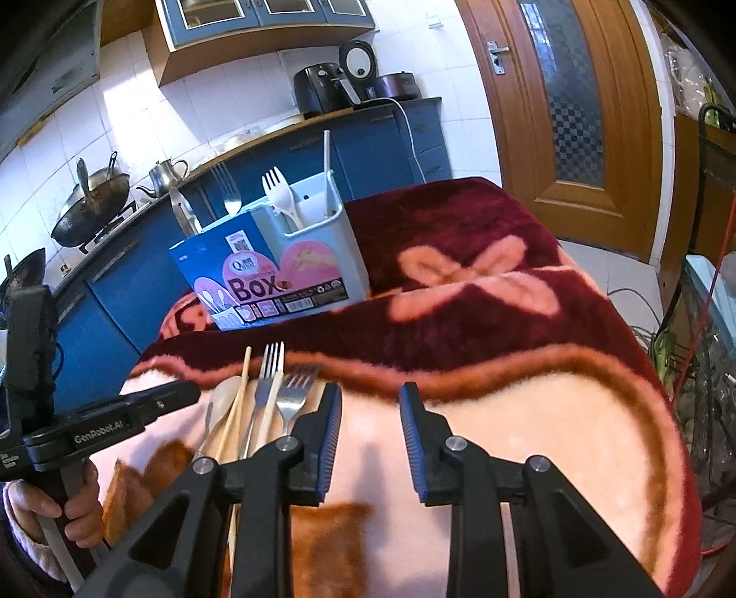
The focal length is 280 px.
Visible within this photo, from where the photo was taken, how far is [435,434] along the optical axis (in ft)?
0.28

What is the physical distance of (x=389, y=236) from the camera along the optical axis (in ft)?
1.13

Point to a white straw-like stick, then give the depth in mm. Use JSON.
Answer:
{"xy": [326, 170], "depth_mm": 236}

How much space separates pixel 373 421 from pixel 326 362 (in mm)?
67

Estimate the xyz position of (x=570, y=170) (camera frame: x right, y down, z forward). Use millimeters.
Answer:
(940, -692, 928)

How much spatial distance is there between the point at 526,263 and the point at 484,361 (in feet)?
0.46

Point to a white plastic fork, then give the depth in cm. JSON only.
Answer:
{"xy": [278, 191], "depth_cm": 25.6}

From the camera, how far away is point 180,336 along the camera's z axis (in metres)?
0.31

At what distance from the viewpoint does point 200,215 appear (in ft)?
1.94

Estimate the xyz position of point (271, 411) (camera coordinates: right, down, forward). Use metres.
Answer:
(-0.070, 0.066, 0.187)

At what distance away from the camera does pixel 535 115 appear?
2.787ft

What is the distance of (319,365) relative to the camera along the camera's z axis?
210 millimetres

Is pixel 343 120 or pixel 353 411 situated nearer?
pixel 353 411

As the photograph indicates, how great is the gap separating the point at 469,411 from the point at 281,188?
0.848 ft

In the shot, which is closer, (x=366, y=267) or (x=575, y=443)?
(x=575, y=443)

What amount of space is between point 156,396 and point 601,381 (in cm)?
28.7

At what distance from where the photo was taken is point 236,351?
0.832 feet

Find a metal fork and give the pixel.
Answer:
[228,191]

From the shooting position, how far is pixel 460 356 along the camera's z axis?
17.8 cm

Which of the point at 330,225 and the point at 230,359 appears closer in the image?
the point at 330,225
